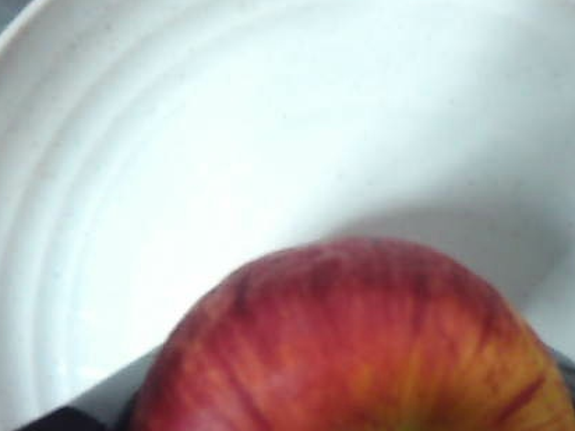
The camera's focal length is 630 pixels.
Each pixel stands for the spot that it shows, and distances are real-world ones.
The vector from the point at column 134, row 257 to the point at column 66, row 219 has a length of 0.016 m.
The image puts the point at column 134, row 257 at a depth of 0.146 m.
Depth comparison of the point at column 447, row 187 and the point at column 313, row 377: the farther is the point at column 447, row 187.
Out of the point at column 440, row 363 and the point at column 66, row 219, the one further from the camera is the point at column 66, row 219.
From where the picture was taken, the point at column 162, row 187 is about 0.143 m away.
